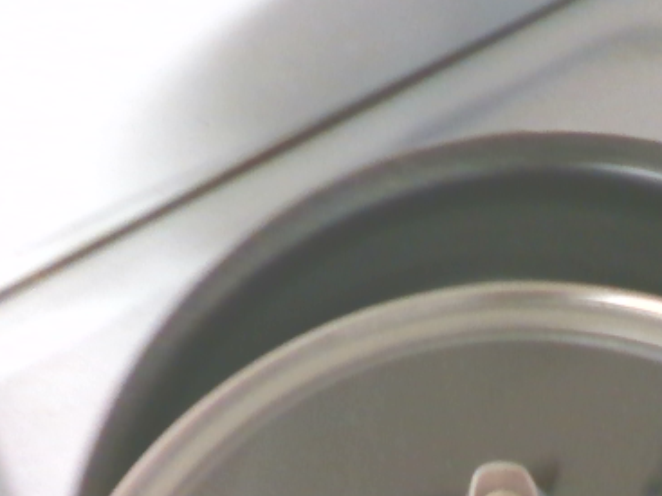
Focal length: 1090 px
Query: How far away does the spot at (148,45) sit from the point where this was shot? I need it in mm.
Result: around 232 mm
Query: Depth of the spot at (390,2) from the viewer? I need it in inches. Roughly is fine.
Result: around 10 in
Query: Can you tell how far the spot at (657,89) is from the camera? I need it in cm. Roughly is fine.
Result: around 30 cm
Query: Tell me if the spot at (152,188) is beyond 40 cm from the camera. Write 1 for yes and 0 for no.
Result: 0
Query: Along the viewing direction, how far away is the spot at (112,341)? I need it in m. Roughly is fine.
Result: around 0.30 m
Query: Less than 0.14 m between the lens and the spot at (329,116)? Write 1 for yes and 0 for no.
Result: 0
